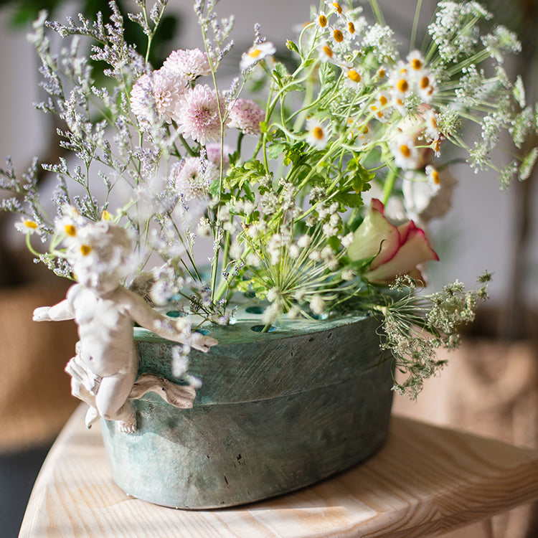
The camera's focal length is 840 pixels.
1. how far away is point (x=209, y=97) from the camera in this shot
about 480 millimetres
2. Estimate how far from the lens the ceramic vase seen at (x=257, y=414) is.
about 502 millimetres
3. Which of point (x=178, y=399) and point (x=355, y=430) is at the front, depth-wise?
point (x=178, y=399)
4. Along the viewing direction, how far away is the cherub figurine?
about 453 millimetres
